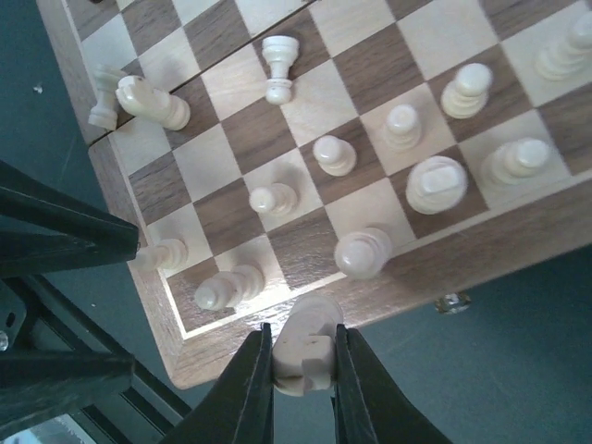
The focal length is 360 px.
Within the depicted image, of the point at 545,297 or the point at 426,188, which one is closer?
the point at 426,188

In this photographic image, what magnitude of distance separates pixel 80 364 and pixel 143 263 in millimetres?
73

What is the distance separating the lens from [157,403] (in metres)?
0.22

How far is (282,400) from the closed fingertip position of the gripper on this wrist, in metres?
0.12

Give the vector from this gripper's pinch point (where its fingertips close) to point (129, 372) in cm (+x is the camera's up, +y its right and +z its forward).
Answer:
(-0.9, -4.9, 0.6)

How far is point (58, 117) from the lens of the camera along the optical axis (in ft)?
0.80

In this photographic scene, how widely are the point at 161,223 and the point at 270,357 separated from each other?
13.4cm

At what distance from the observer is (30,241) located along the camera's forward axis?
0.13 meters

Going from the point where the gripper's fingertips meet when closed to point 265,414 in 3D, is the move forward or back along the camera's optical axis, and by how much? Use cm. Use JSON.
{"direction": "back", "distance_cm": 2.9}

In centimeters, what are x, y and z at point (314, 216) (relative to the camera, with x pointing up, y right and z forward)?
(0.3, 1.0, 16.6)

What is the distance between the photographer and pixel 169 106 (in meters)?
0.17

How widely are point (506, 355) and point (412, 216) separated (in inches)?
3.12

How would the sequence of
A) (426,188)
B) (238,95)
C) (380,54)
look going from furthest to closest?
(238,95), (380,54), (426,188)

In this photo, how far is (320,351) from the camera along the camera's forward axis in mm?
81

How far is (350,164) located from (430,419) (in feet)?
0.42

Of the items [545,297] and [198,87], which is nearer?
[545,297]

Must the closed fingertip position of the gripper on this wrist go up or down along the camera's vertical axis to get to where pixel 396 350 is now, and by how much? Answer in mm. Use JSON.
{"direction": "down", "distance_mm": 29}

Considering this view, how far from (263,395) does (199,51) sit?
0.17 metres

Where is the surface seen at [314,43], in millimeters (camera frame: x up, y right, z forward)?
(82, 10, 165)

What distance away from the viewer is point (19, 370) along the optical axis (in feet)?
0.27

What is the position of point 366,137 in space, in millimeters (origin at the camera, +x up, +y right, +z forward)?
(38, 33, 158)

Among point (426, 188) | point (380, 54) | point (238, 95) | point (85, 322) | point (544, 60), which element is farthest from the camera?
point (85, 322)

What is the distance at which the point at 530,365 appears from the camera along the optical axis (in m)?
0.16

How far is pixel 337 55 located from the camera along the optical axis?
0.531 ft

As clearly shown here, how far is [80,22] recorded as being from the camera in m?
0.21

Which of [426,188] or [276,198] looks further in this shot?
[276,198]

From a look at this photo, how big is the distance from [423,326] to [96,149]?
0.650 feet
